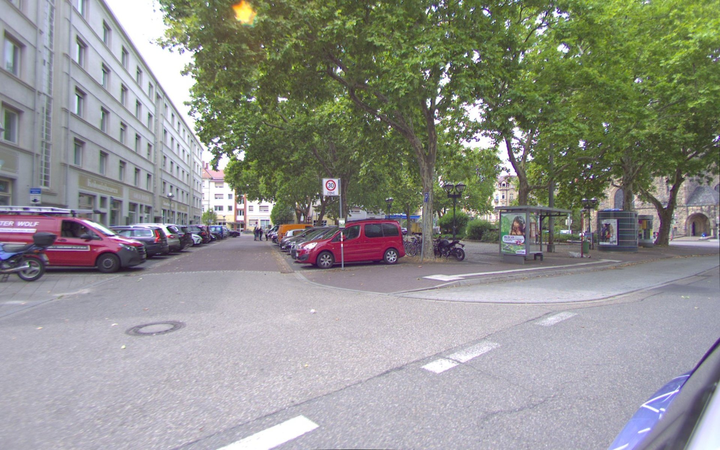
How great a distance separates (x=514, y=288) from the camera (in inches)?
372

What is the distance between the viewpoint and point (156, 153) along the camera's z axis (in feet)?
137

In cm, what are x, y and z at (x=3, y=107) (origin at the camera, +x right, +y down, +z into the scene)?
(-1553, -482, 1644)

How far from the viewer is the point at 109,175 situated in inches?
1094

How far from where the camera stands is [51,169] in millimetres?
20431

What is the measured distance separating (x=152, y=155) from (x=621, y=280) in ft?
135

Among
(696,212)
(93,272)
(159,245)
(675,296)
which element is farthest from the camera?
(696,212)

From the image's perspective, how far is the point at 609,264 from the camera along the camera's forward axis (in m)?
17.1

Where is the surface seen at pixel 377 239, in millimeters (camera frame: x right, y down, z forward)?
(893, 735, 14754)

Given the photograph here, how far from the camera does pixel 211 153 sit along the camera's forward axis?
3084 centimetres

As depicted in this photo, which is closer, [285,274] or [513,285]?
[513,285]

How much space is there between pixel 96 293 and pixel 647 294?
1287 cm

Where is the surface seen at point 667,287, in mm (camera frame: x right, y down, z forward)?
(8650, 1781, 10304)

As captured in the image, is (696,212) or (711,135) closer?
(711,135)

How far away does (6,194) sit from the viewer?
16616 mm

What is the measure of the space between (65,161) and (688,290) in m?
28.4

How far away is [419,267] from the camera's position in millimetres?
13157

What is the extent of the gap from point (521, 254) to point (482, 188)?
59127mm

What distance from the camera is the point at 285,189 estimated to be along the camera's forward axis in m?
47.1

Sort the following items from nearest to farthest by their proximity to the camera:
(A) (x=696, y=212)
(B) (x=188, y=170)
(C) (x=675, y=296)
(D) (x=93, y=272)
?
(C) (x=675, y=296) < (D) (x=93, y=272) < (B) (x=188, y=170) < (A) (x=696, y=212)

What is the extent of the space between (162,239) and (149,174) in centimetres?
2413

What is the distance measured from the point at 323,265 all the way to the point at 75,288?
7.42 meters

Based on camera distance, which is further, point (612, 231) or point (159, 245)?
point (612, 231)
